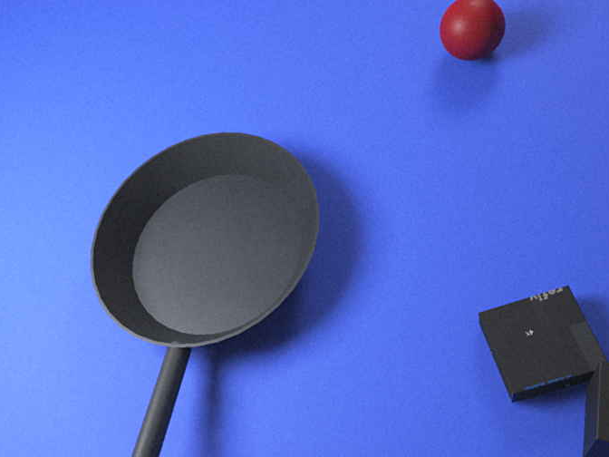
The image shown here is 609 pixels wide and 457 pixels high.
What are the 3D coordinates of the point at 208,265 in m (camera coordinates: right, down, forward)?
(-0.098, 0.038, 0.662)

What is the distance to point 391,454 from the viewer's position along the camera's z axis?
21.09 inches

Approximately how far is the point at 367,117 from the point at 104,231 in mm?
307

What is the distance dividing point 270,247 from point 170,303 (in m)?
0.115

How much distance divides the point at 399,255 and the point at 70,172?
1.369 feet

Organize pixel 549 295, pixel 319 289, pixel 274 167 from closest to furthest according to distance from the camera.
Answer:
pixel 549 295
pixel 319 289
pixel 274 167

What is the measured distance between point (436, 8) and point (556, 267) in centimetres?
35.1

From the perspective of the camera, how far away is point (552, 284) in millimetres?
575

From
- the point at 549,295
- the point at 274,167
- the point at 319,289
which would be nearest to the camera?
the point at 549,295

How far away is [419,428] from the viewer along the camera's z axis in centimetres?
54.1

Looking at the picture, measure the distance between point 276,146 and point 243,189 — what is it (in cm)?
6.6

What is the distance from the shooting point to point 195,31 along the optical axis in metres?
0.849

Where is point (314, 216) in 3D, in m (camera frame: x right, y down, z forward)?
(0.010, -0.012, 0.616)

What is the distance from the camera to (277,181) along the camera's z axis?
684 millimetres

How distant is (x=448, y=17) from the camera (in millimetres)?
678

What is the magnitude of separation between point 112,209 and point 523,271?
41.3 cm

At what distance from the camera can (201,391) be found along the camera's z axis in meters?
0.601

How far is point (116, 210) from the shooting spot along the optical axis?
68.4cm

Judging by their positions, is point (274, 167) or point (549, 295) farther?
point (274, 167)

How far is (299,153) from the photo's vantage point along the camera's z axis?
2.328 feet

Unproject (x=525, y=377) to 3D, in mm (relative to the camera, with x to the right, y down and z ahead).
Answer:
(172, 116, 516)

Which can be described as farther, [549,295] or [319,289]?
[319,289]
